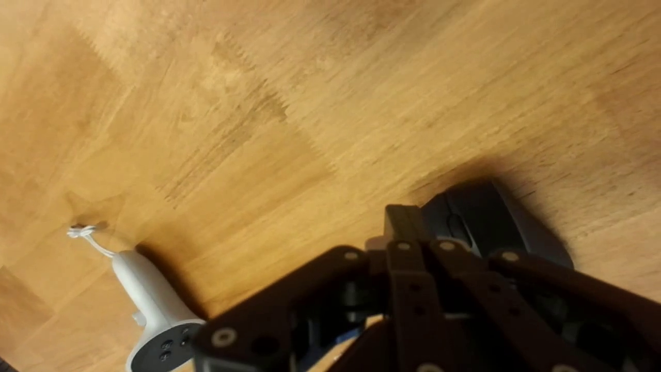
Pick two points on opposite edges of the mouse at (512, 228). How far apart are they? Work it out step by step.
Actual span ~ 8.0 cm
Edges: (436, 196), (568, 252)
Span in the image = sqrt((568 - 436)**2 + (252 - 196)**2) = 143 px
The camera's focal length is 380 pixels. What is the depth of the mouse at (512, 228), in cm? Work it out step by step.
Distance = focal length * actual span / span in the image = 380 * 8.0 / 143 = 21.3 cm
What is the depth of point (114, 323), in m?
0.41
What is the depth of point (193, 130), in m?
0.25
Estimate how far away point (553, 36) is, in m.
0.17
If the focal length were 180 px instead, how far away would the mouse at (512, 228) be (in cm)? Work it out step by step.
Distance = focal length * actual span / span in the image = 180 * 8.0 / 143 = 10.1 cm
